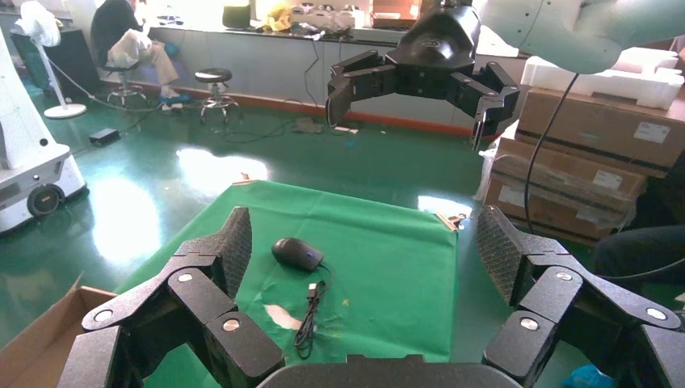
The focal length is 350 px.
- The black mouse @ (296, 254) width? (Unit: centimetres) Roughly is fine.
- about 5 cm
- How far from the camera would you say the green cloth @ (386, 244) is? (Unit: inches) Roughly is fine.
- about 29 in
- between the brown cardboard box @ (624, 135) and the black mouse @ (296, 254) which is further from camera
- the brown cardboard box
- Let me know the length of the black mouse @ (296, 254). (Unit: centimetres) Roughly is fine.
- about 9 cm
